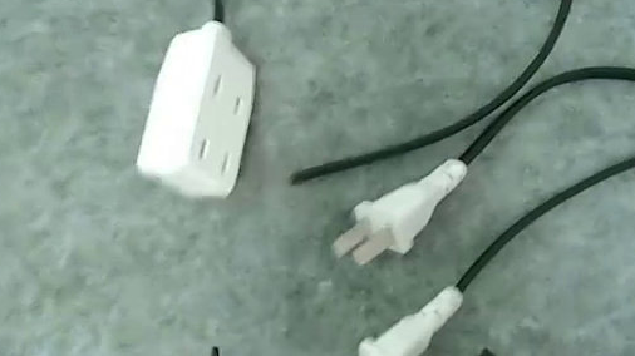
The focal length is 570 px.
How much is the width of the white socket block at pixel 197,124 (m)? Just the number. 0.029
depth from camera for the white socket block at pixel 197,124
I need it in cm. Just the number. 16.1
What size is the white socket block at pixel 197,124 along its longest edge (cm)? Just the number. 5.1
